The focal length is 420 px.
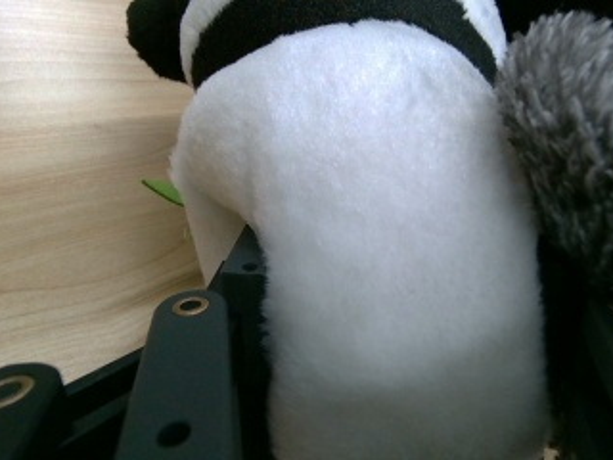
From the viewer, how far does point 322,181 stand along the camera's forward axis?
0.077 meters

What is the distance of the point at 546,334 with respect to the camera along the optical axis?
0.074 metres

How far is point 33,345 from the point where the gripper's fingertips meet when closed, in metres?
0.139

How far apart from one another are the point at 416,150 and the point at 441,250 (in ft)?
0.064

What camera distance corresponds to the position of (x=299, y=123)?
0.263 ft

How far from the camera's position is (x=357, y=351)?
71 millimetres

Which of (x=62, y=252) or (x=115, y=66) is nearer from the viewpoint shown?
(x=62, y=252)

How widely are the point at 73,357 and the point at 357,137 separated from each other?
0.492ft

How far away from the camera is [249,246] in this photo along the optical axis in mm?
87

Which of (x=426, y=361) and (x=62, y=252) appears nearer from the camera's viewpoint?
(x=426, y=361)

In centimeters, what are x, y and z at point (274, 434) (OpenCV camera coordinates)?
(-0.6, 3.8, 7.8)

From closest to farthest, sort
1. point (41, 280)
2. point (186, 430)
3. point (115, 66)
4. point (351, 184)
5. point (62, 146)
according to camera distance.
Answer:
point (186, 430), point (351, 184), point (41, 280), point (62, 146), point (115, 66)

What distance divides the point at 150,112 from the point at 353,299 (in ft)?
0.737

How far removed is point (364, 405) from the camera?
0.232 ft

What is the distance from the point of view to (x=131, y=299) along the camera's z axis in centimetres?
18.9

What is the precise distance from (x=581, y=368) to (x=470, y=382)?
2.0cm

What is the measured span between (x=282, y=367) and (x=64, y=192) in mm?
175

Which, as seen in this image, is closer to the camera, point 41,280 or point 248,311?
point 248,311

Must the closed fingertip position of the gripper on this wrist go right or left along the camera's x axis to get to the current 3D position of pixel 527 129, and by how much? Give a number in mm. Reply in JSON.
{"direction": "right", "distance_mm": 22}

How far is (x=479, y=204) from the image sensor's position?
7.5 centimetres

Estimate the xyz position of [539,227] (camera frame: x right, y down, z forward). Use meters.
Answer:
(0.045, -0.001, 0.077)

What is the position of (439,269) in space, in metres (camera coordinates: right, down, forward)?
(0.024, 0.007, 0.072)

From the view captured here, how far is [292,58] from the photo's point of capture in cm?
8.3

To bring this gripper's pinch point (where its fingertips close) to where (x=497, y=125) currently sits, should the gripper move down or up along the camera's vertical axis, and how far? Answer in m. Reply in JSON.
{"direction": "up", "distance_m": 0.027}

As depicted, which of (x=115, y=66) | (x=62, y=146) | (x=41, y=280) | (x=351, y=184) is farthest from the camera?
(x=115, y=66)

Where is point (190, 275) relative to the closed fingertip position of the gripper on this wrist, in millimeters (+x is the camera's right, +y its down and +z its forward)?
(-75, 15, 95)

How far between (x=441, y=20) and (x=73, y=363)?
0.173 metres
